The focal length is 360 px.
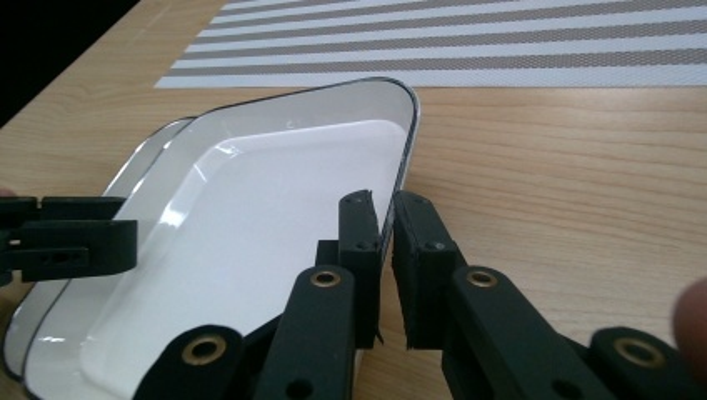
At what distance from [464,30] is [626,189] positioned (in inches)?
5.51

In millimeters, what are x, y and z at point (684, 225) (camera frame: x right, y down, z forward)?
(119, 9, 129)

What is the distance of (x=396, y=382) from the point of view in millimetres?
128

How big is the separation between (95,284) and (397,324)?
0.141 metres

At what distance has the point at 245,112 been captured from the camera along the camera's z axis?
7.85 inches

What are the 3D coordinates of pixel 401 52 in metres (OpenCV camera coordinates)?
(0.031, -0.096, 0.236)

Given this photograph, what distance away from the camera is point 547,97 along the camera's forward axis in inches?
7.10

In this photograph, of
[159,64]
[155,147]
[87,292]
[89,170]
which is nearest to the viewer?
[87,292]

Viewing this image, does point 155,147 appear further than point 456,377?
Yes

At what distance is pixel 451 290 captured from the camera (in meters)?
0.071

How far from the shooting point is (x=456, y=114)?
0.192 metres

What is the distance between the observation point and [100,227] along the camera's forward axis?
14.4 centimetres

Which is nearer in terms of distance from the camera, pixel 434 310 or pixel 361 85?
pixel 434 310

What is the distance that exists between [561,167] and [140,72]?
359 millimetres

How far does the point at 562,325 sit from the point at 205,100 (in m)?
0.266

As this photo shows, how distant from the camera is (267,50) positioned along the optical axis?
0.951 feet

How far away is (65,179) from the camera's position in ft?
0.894
